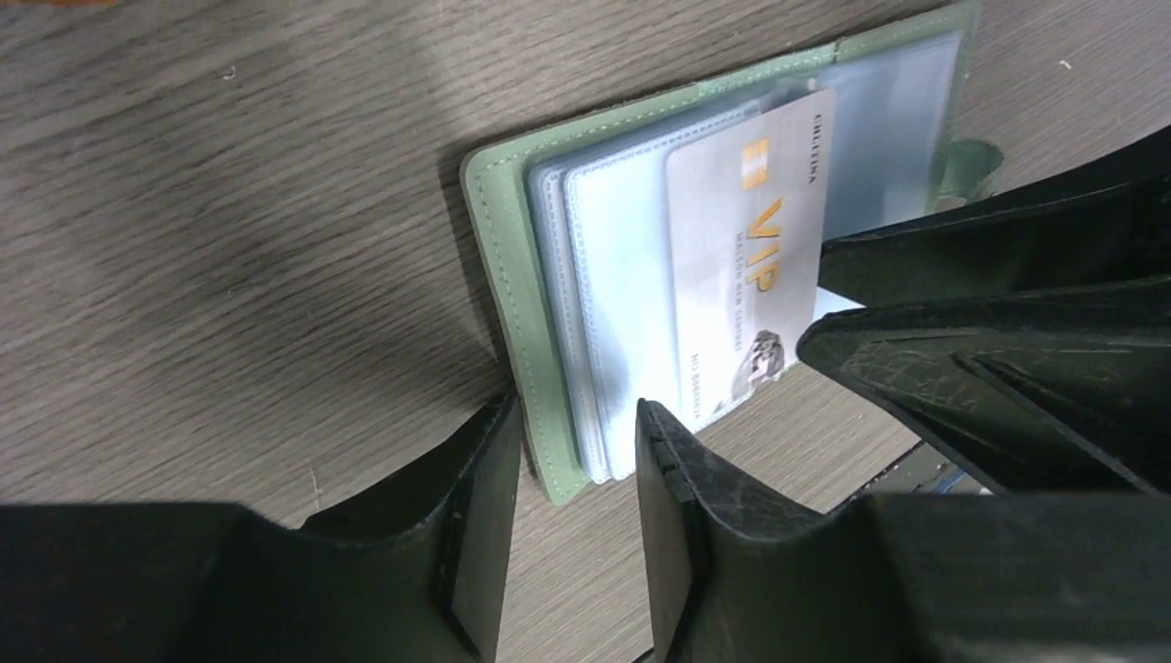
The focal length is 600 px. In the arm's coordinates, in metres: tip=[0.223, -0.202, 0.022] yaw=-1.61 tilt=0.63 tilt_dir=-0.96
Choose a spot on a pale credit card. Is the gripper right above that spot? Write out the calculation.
Pale credit card: at (746, 176)
Spot straight below the gripper: (565, 399)
Offset right in the image ≈ 0.049 m
Offset up in the image ≈ 0.051 m
Image right, in the arm's axes = (cos(yaw), sin(yaw)) = (cos(-1.61), sin(-1.61)) = (-0.039, -0.999)
Image up, in the arm's axes = (-sin(yaw), cos(yaw)) = (0.999, -0.039)
Move = offset right * image right + offset up * image up = 0.049 * (-0.039, -0.999) + 0.051 * (0.999, -0.039) = (0.049, -0.051) m
Goal = tip + move = (0.223, -0.202) + (0.049, -0.051) = (0.272, -0.253) m
Distance to move = sqrt(0.049^2 + (-0.051)^2) = 0.071 m
Lined up (within 0.02 m)? 0.071 >= 0.02, so no
